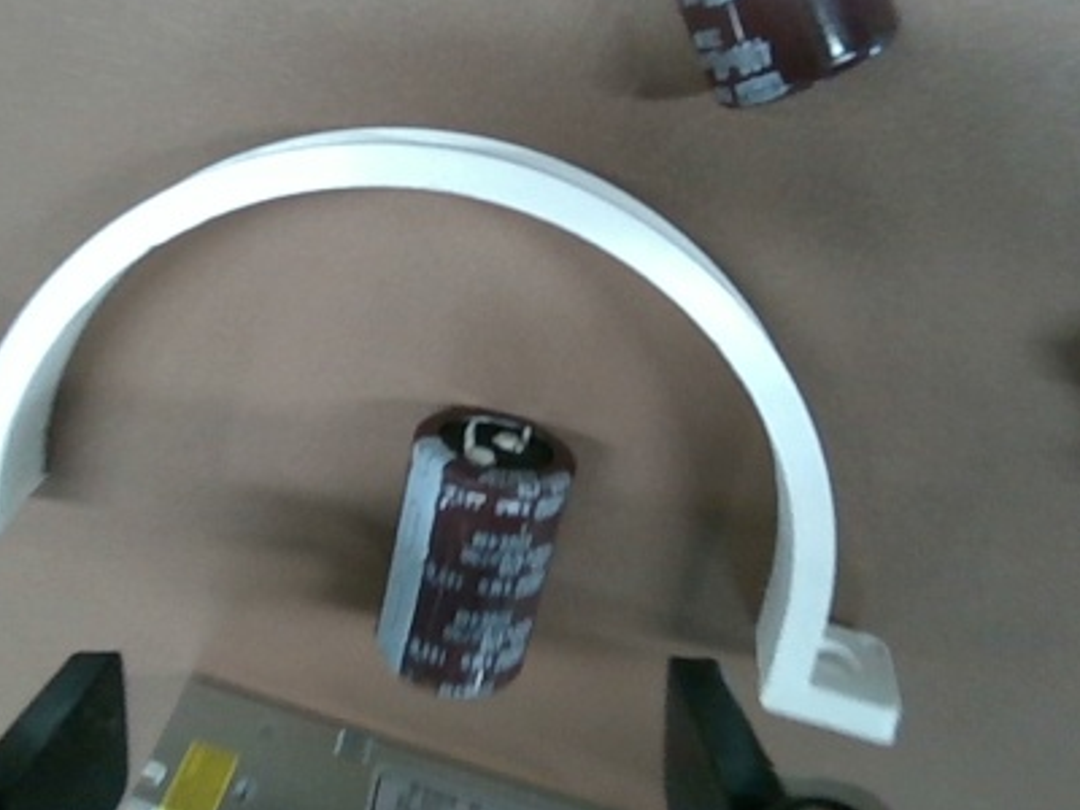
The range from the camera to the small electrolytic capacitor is 18.3 cm.
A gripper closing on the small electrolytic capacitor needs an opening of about 2.8 cm.
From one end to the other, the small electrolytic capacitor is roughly 5.3 cm.
